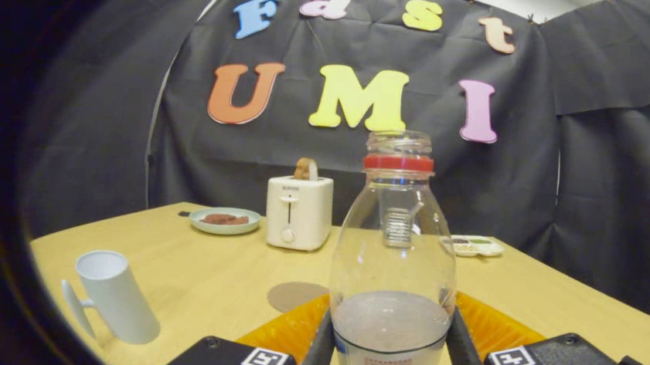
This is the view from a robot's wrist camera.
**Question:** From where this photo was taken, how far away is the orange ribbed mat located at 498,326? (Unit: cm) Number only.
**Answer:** 7

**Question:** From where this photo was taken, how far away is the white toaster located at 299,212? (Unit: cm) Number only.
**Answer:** 51

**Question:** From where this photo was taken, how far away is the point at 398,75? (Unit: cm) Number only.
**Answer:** 86

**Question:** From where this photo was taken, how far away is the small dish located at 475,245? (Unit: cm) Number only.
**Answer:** 51

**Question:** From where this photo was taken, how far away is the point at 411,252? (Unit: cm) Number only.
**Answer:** 9

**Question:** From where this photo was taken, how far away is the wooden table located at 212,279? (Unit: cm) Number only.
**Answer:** 35

